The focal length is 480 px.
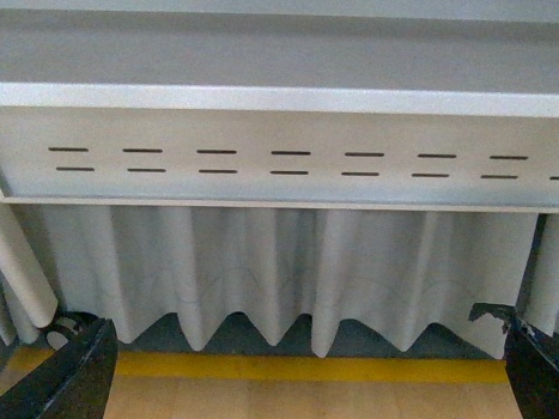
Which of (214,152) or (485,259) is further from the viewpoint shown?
(485,259)

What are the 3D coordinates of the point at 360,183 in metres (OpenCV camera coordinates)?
(0.099, -0.031, 0.594)

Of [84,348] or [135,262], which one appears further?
[135,262]

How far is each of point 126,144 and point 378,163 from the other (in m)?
0.296

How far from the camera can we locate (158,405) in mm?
734

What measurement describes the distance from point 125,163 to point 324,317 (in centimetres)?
41.7

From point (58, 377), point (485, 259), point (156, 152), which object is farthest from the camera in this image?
point (485, 259)

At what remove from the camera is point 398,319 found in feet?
2.662

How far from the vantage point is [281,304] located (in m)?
0.792

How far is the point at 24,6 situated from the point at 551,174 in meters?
0.667

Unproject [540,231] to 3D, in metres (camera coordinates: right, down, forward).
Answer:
(0.396, 0.034, 0.739)

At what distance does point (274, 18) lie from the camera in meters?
0.564

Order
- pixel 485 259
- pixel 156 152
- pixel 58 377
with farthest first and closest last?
pixel 485 259 > pixel 156 152 > pixel 58 377

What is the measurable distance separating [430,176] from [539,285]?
0.991 ft

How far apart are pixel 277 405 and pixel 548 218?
49.9cm

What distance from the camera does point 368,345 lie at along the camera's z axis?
0.866 meters

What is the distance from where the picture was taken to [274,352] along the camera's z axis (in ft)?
2.761

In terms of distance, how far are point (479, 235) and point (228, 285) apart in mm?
408

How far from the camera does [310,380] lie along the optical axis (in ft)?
2.615

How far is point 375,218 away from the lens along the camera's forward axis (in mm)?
763

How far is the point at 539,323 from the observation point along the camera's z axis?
30.60 inches

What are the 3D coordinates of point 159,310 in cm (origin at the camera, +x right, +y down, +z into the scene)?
(-21.0, 17.7, 82.4)

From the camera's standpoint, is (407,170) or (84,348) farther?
(407,170)
